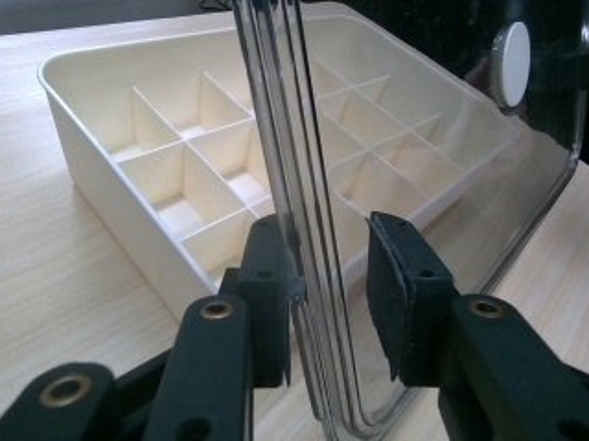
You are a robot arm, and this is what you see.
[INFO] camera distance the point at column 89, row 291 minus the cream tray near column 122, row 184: 1.3 inches
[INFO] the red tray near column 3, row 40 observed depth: No red tray in view
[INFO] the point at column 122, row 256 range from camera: 9.4 inches
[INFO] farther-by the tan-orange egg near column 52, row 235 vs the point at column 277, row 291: Not in the image
